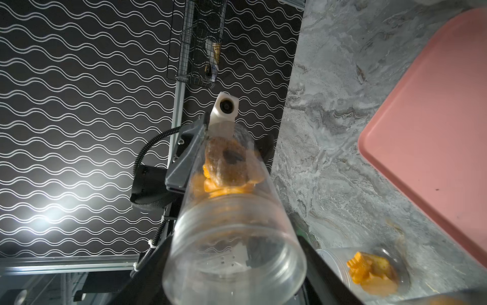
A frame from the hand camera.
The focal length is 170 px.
I need the approach-axis distance from the fingertips to the pink tray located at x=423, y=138.
(A) 17 cm
(B) 33 cm
(C) 9 cm
(D) 63 cm
=> A
How far do I shift left or right to line up with the pink tray?
(A) 28 cm left
(B) 28 cm right
=> B
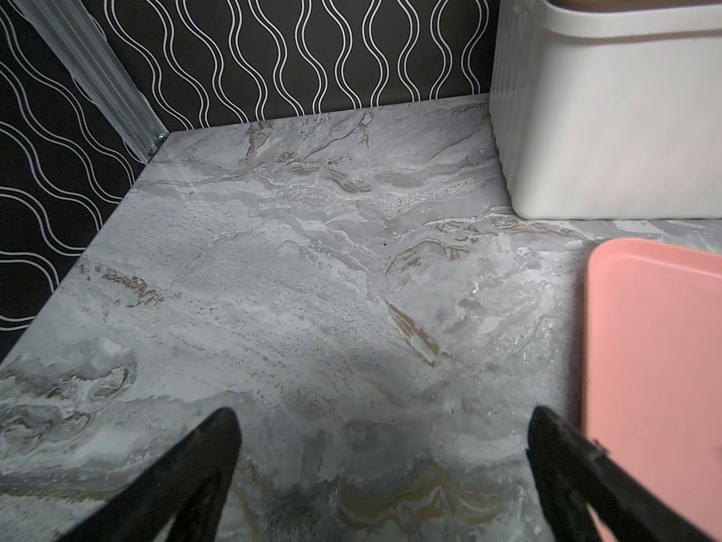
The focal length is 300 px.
I need the approach-axis distance from the fingertips to the pink tray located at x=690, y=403.
(A) 4 cm
(B) 2 cm
=> A
How far do I shift left or right to line up with the pink tray?
(A) 15 cm right
(B) 15 cm left
=> A
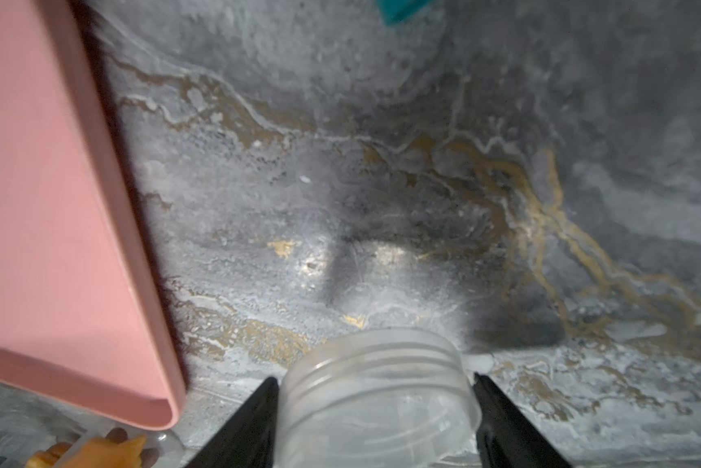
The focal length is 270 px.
I need the approach-axis distance from the fingertips to the pink tray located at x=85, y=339. Answer in cm. Roughly is fine.
=> 5 cm
How far do I shift left or right to line up with the pink tray?
(A) 16 cm right
(B) 16 cm left
=> B
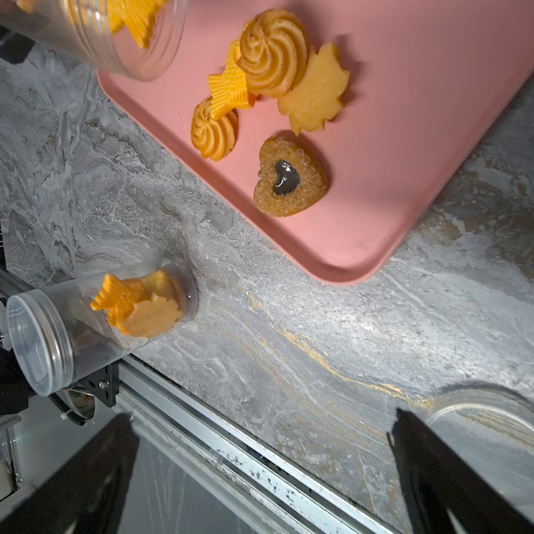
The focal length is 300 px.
I need the approach-axis distance from the fingertips to the pink tray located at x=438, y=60.
(A) 11 cm
(B) 3 cm
(C) 5 cm
=> A
How far do I shift left or right to line up with the pink tray?
(A) 8 cm left
(B) 8 cm right
=> B
